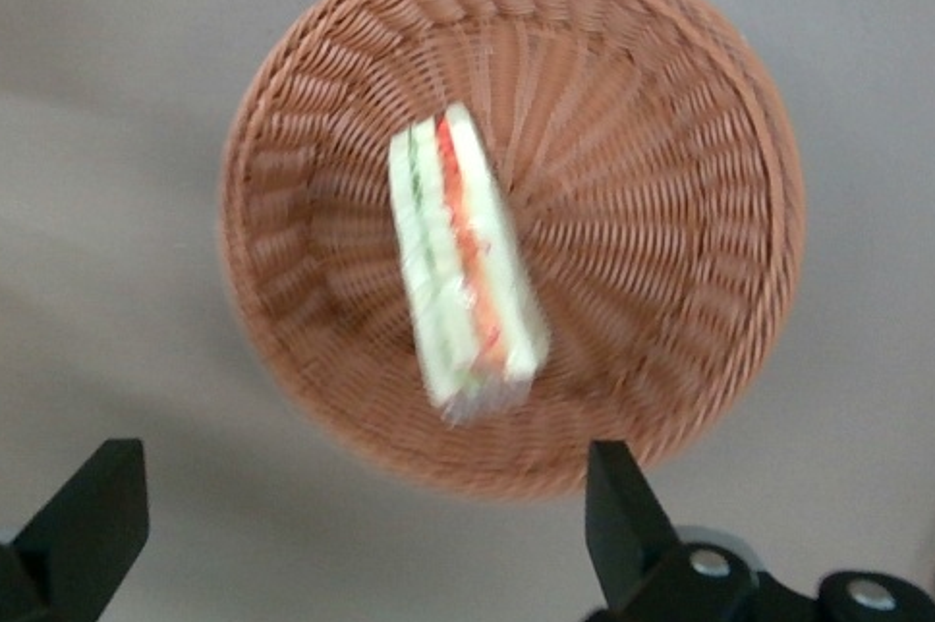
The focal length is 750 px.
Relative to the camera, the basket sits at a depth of 40.0 cm.
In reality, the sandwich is 5.4 cm wide.
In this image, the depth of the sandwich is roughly 33.6 cm.
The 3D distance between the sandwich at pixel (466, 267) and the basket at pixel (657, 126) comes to 14.2 cm.
